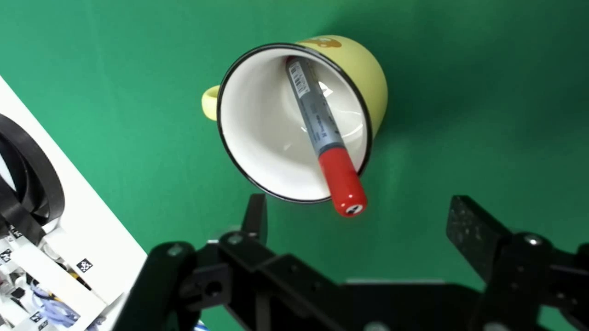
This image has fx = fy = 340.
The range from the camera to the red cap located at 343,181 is 17.6 cm.
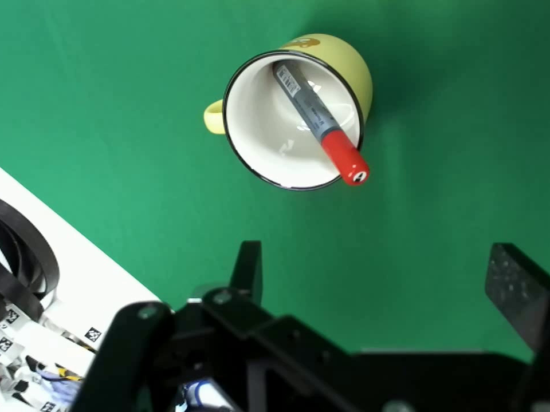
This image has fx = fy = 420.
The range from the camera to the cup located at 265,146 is 31.1 cm.
